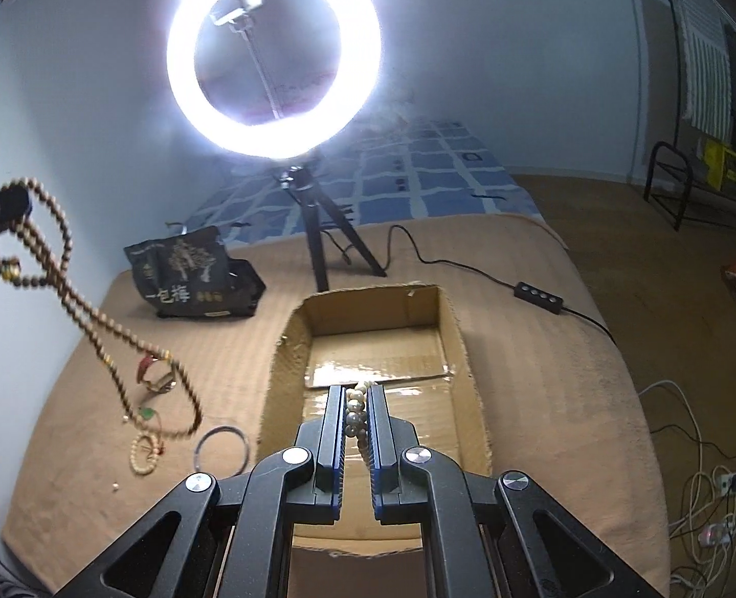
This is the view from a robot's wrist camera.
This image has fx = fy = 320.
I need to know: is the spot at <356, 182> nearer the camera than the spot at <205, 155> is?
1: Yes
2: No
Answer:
1
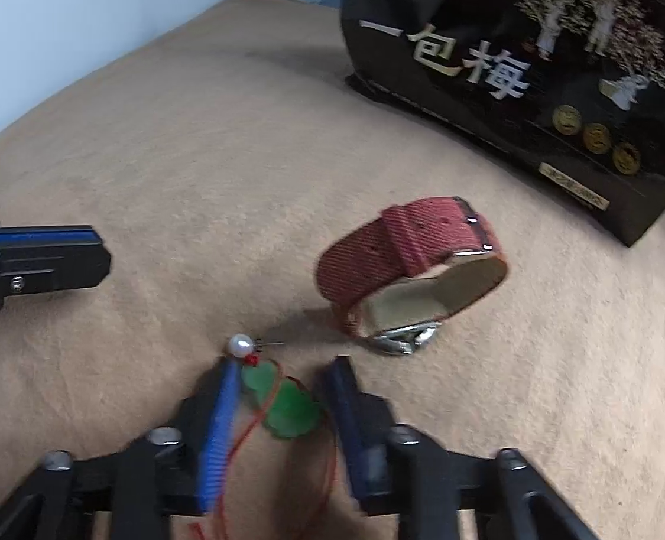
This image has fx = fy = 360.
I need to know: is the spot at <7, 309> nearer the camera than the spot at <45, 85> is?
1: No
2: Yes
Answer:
2
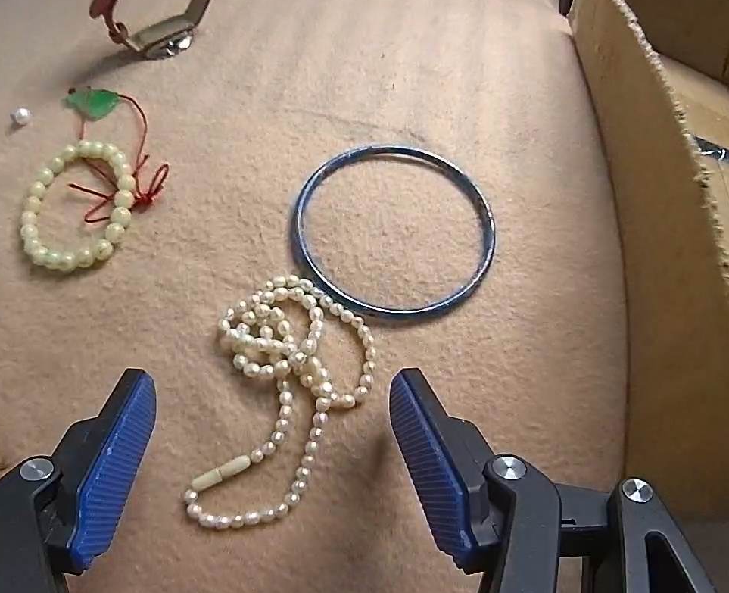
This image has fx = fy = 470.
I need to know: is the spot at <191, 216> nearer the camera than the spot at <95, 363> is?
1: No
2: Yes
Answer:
1
